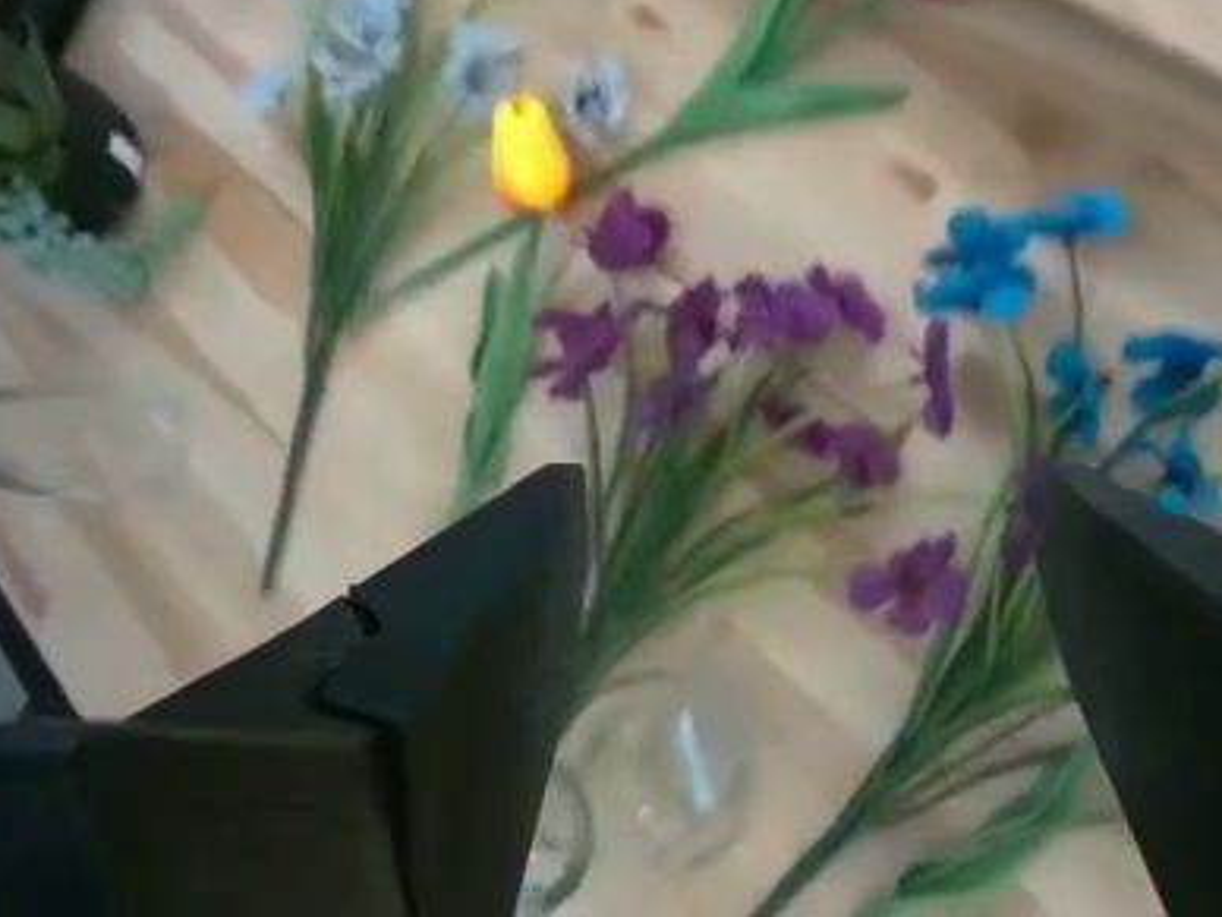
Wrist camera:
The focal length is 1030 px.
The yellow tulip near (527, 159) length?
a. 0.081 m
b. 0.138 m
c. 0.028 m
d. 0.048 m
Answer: d. 0.048 m
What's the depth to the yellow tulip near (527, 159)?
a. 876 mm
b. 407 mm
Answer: b. 407 mm
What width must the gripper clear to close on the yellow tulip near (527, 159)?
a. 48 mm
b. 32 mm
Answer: b. 32 mm
